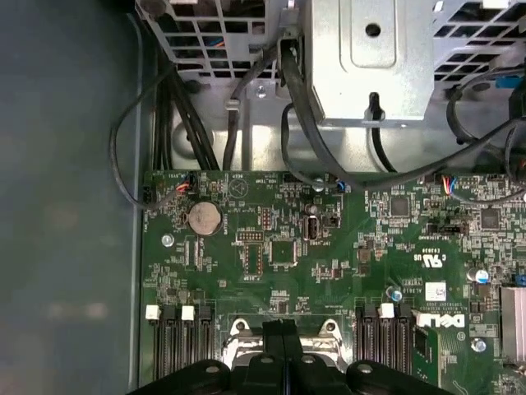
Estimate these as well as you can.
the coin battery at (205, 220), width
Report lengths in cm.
2.0 centimetres
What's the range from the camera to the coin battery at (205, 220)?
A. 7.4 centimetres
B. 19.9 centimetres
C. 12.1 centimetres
B
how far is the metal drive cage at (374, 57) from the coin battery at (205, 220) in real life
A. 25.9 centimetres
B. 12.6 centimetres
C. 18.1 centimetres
B
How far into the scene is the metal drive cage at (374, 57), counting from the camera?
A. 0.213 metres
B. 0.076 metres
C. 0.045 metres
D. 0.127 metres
D
